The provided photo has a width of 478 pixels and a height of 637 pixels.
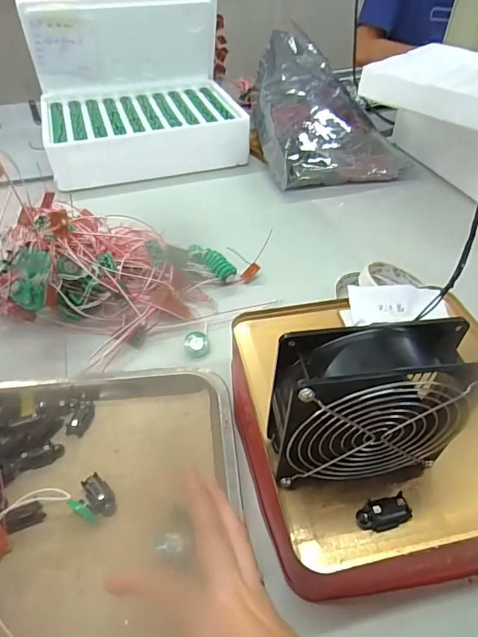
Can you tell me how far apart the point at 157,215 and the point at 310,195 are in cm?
25.9

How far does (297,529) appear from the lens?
286mm

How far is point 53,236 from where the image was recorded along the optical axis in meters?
0.452

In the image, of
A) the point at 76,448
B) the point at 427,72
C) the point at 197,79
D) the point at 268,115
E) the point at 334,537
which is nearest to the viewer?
the point at 334,537

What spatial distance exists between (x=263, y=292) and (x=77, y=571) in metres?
0.349

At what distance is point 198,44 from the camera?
84.8 cm

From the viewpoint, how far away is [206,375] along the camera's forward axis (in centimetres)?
42.3

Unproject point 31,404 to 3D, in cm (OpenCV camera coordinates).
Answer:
(-19.8, 8.2, 40.7)

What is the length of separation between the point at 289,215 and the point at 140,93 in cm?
46.2

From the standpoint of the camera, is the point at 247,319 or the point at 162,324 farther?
the point at 162,324

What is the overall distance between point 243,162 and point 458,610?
712 millimetres

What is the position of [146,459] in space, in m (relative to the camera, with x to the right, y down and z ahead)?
(-0.082, 0.126, 0.380)

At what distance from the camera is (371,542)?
28.0 cm

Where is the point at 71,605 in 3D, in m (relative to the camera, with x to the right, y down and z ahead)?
(-0.118, 0.203, 0.302)

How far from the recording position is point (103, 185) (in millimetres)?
742

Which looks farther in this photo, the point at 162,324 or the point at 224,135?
the point at 224,135

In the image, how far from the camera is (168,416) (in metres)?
0.412

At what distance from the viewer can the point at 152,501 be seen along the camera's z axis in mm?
354

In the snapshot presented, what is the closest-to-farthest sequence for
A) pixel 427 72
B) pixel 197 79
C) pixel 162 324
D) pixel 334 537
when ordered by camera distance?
pixel 334 537 < pixel 162 324 < pixel 427 72 < pixel 197 79

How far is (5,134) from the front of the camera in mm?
906

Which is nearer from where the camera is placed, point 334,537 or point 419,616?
point 334,537

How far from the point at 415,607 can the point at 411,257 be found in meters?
0.410

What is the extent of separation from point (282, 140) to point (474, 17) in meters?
0.487
